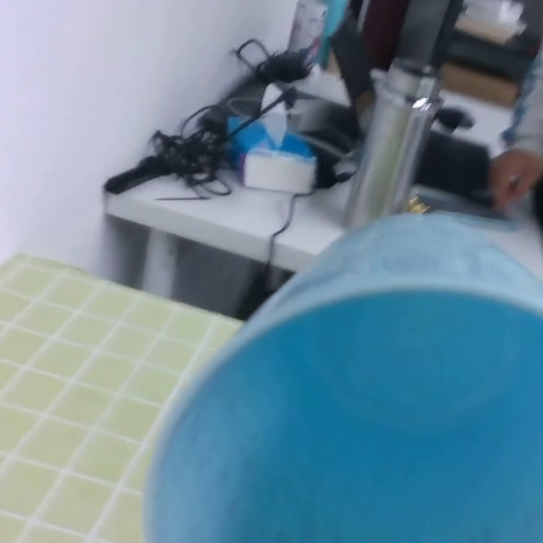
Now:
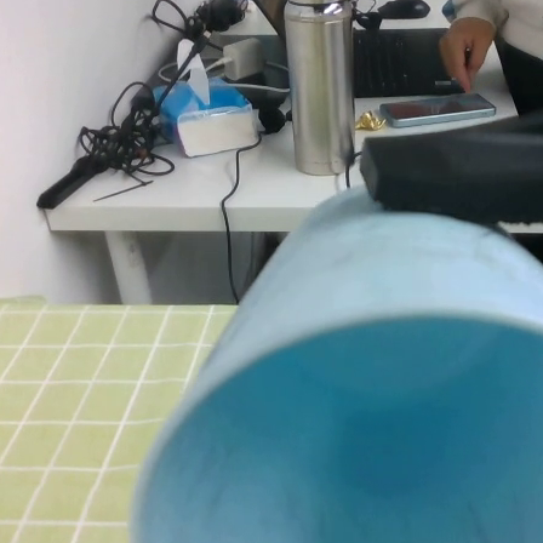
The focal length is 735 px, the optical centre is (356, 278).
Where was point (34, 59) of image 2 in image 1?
[145, 61]
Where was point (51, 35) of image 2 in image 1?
[164, 44]
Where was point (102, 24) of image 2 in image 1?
[204, 46]
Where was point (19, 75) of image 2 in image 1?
[130, 71]
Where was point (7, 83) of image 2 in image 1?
[119, 74]
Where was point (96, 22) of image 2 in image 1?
[200, 43]
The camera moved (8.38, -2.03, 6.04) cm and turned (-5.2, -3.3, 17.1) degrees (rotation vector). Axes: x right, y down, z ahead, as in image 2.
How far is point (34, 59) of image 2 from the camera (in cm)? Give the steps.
Same point in image 1: (145, 61)
Lens distortion: small
Without the rotation = (145, 61) rotated by (5.2, 3.3, -17.1) degrees = (120, 59)
Shift in x = 120 - 34 = 86 px
Pixels from centre = 120 - 356 = -236 px
Depth = (focal length × move right - pixels from centre × move ahead) / shift = (735 × 8.38 - (-236) × 6.04) / 86 = (6159.3 - (-1425.44)) / 86 = 7584.74 / 86 = 88.2 cm
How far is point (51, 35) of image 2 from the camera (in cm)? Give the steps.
Same point in image 1: (164, 44)
Lens distortion: small
Without the rotation = (164, 44) rotated by (5.2, 3.3, -17.1) degrees = (132, 36)
Shift in x = 132 - 51 = 81 px
Pixels from centre = 132 - 356 = -224 px
Depth = (focal length × move right - pixels from centre × move ahead) / shift = (735 × 8.38 - (-224) × 6.04) / 81 = (6159.3 - (-1352.96)) / 81 = 7512.26 / 81 = 92.7 cm
